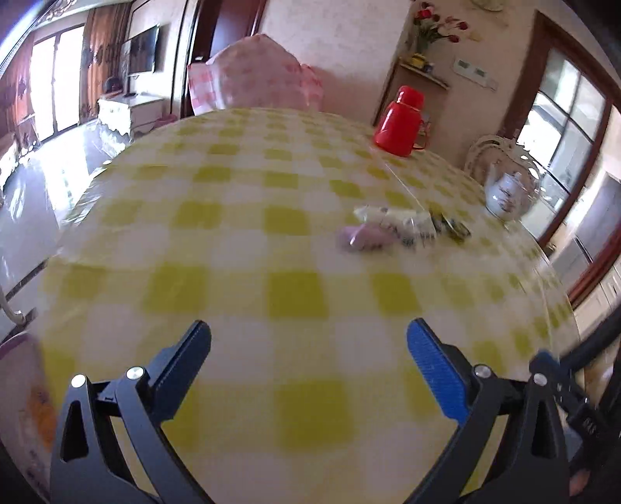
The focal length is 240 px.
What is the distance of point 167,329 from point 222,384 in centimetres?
6.6

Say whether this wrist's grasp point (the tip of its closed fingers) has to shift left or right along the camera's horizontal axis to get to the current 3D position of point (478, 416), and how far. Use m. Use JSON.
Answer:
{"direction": "right", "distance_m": 0.048}

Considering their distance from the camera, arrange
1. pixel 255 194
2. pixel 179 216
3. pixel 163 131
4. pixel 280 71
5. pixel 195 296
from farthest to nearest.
pixel 280 71, pixel 163 131, pixel 255 194, pixel 179 216, pixel 195 296

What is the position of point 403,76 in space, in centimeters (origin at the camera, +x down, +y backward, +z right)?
(-105.9, -104.9, 55.8)

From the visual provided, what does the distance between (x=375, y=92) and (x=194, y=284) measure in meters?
1.384

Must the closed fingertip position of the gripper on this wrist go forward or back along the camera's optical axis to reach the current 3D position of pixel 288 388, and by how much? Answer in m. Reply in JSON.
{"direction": "forward", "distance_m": 0.033}

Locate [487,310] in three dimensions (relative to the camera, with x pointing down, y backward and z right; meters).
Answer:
(0.085, -0.282, 0.270)

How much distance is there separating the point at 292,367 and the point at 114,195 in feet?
1.125

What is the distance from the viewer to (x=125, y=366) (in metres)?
0.133

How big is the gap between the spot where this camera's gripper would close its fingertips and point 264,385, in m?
0.080

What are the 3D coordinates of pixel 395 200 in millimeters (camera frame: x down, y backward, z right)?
(-106, -440, 168)

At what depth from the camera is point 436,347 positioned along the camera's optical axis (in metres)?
0.083

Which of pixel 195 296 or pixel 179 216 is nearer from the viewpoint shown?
pixel 195 296

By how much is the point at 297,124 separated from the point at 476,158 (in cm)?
121.0

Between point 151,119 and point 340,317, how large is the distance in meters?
3.162

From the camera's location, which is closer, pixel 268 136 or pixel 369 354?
pixel 369 354

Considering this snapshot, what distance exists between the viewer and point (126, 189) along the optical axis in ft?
0.915

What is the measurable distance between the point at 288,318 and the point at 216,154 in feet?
1.177

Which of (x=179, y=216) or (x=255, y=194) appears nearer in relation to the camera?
(x=179, y=216)

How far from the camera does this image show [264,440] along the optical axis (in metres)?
0.129

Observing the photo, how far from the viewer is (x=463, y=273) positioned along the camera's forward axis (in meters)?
0.330

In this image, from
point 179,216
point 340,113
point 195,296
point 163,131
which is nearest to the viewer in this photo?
point 195,296

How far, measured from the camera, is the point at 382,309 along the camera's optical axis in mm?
241

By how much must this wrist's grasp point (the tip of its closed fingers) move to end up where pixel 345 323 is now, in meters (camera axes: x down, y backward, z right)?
(0.031, -0.089, 0.034)

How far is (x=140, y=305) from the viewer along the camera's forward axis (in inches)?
6.84

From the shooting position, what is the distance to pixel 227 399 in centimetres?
14.5

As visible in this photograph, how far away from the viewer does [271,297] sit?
0.723 ft
